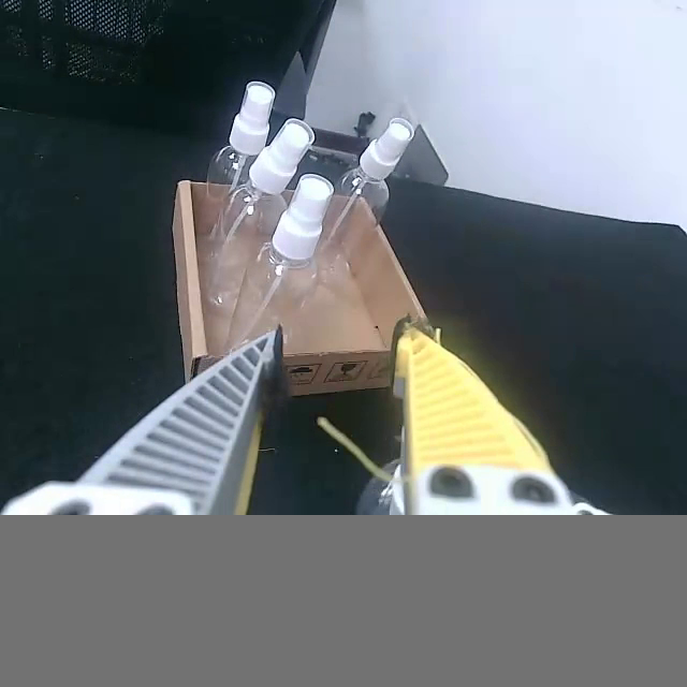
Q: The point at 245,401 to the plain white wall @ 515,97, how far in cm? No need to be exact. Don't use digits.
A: One hundred sixteen centimetres.
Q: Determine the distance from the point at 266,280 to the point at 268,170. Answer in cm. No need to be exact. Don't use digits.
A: Six centimetres.
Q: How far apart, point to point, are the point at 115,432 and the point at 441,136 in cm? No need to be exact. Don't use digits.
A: One hundred thirty-two centimetres.
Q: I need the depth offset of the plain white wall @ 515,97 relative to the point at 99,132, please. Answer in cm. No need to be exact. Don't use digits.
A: Sixty-six centimetres.
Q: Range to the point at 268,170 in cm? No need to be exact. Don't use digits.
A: Twenty-eight centimetres.
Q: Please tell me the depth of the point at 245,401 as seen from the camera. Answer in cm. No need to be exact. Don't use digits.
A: Ten centimetres.
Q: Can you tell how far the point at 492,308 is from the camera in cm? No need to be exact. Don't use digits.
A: Forty-five centimetres.
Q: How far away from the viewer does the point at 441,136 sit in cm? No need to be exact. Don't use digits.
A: One hundred forty-three centimetres.
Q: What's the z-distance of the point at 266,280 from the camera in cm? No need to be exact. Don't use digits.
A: Twenty-eight centimetres.
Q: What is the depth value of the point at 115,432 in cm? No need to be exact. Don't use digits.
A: Twenty-seven centimetres.
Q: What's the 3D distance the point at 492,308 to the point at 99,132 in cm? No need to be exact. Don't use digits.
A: Forty centimetres.
